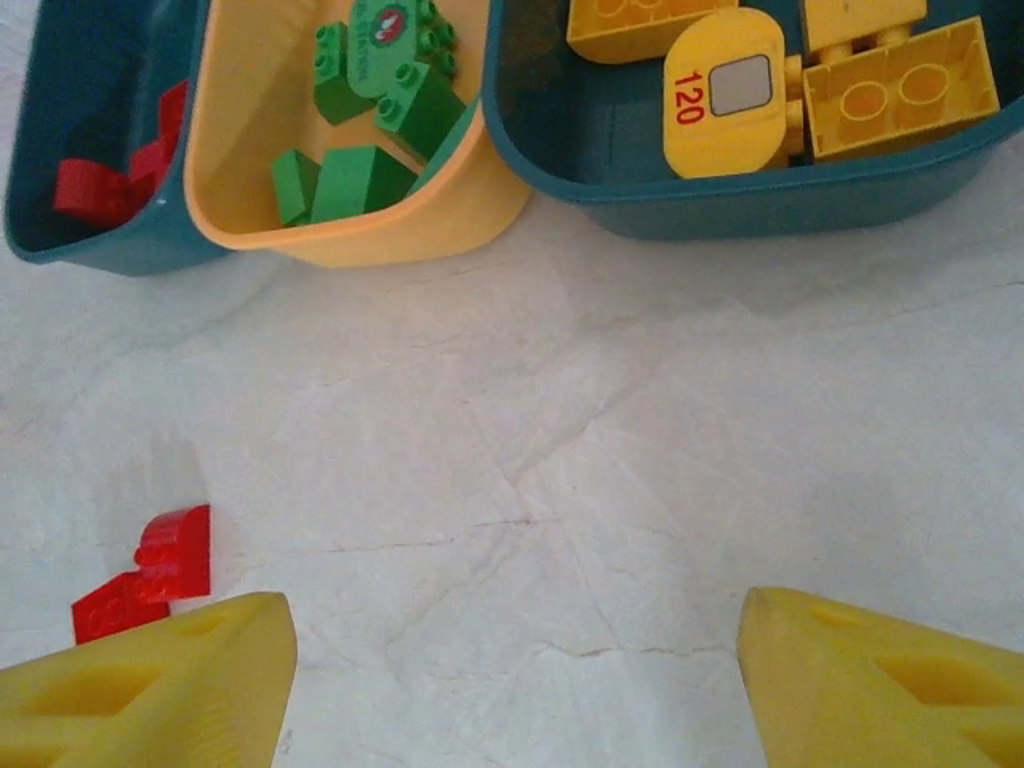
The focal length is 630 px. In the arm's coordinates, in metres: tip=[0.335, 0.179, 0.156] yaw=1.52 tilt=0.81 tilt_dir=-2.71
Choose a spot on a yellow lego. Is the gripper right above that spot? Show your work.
Yellow lego: pixel (916, 92)
Going straight down, the gripper lands at: (695, 574)
Gap right in the picture ~ 0.083 m
Gap up in the picture ~ 0.144 m
Picture right, in the arm's axes = (cos(yaw), sin(yaw)) = (cos(1.52), sin(1.52)) = (0.051, 0.999)
Picture up, in the arm's axes = (-sin(yaw), cos(yaw)) = (-0.999, 0.051)
Move = gap right * picture right + gap up * picture up = 0.083 * (0.051, 0.999) + 0.144 * (-0.999, 0.051) = (-0.140, 0.090) m
New position = tip + move = (0.335, 0.179) + (-0.140, 0.090) = (0.195, 0.269) m
Length of the move = sqrt((-0.140)**2 + 0.090**2) = 0.166 m
Lined up (within 0.02 m)? 0.166 >= 0.02, so no
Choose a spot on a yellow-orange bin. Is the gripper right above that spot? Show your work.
Yellow-orange bin: pixel (253, 112)
Going straight down, the gripper lands at: (695, 574)
Gap right in the picture ~ -0.189 m
Gap up in the picture ~ 0.220 m
Picture right, in the arm's axes = (cos(yaw), sin(yaw)) = (cos(1.52), sin(1.52)) = (0.051, 0.999)
Picture up, in the arm's axes = (-sin(yaw), cos(yaw)) = (-0.999, 0.051)
Move = gap right * picture right + gap up * picture up = -0.189 * (0.051, 0.999) + 0.220 * (-0.999, 0.051) = (-0.229, -0.178) m
New position = tip + move = (0.335, 0.179) + (-0.229, -0.178) = (0.106, 0.001) m
Length of the move = sqrt((-0.229)**2 + (-0.178)**2) = 0.290 m
Lined up (within 0.02 m)? 0.290 >= 0.02, so no
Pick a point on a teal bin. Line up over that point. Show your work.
Teal bin: pixel (573, 124)
Going straight down, the gripper lands at: (695, 574)
Gap right in the picture ~ -0.031 m
Gap up in the picture ~ 0.176 m
Picture right, in the arm's axes = (cos(yaw), sin(yaw)) = (cos(1.52), sin(1.52)) = (0.051, 0.999)
Picture up, in the arm's axes = (-sin(yaw), cos(yaw)) = (-0.999, 0.051)
Move = gap right * picture right + gap up * picture up = -0.031 * (0.051, 0.999) + 0.176 * (-0.999, 0.051) = (-0.177, -0.022) m
New position = tip + move = (0.335, 0.179) + (-0.177, -0.022) = (0.158, 0.157) m
Length of the move = sqrt((-0.177)**2 + (-0.022)**2) = 0.178 m
Lined up already (within 0.02 m)? 0.178 >= 0.02, so no
